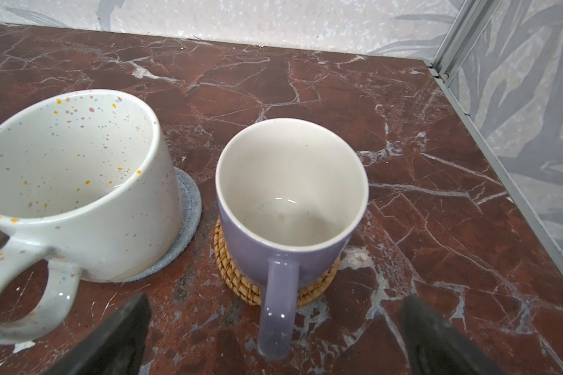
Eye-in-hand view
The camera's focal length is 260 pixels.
side shift to align with the rattan coaster at (250, 293):
0.012 m to the left
fingers to the grey coaster at (194, 191) forward along the tool axis:
0.139 m
the grey coaster at (194, 191) lateral offset from the fingertips:
0.067 m to the left
end effector lateral offset to the speckled white mug:
0.142 m to the left
